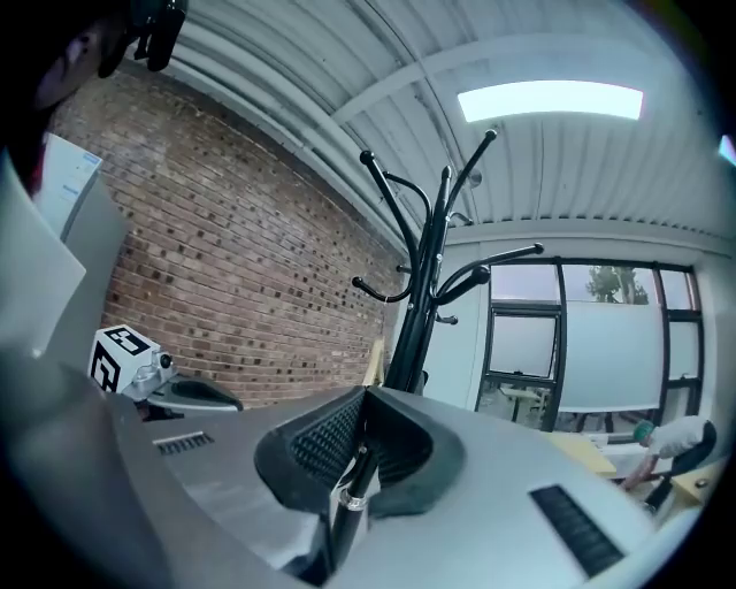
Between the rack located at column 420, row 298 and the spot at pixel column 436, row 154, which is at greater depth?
The spot at pixel column 436, row 154 is deeper.
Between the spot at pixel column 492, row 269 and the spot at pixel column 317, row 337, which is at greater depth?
The spot at pixel column 492, row 269 is deeper.
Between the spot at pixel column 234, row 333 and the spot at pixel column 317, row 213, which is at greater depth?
The spot at pixel column 317, row 213 is deeper.
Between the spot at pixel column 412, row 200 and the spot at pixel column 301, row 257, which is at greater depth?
The spot at pixel column 412, row 200 is deeper.
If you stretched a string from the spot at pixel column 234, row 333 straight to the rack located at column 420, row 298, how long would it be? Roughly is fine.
Best guess: 112 cm.
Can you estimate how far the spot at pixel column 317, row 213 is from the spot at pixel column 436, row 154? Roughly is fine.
My estimate is 122 cm.
